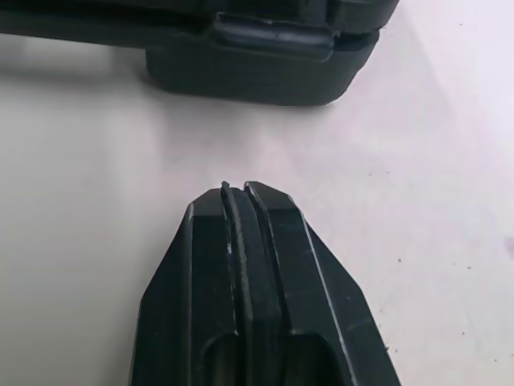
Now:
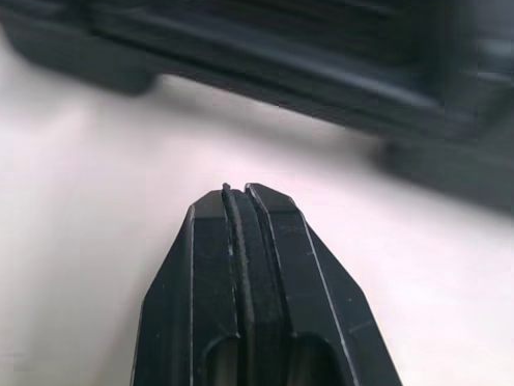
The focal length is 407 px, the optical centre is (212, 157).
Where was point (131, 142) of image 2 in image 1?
out of view
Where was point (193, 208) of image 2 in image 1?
on the gripper
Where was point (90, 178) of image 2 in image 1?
out of view
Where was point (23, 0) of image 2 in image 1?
out of view
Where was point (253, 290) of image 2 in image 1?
on the gripper
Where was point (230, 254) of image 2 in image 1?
on the gripper
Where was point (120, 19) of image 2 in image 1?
out of view
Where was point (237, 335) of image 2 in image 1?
on the gripper
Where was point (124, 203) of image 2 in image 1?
out of view
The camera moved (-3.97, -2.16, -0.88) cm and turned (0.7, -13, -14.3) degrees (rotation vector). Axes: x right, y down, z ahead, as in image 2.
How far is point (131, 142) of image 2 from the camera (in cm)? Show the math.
In image 1: out of view, so can't triangulate
Depth by eye ≈ 14.2 cm
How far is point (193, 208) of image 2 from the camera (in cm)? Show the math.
In image 1: it moves with the camera, so can't triangulate
Depth by eye ≈ 7.9 cm
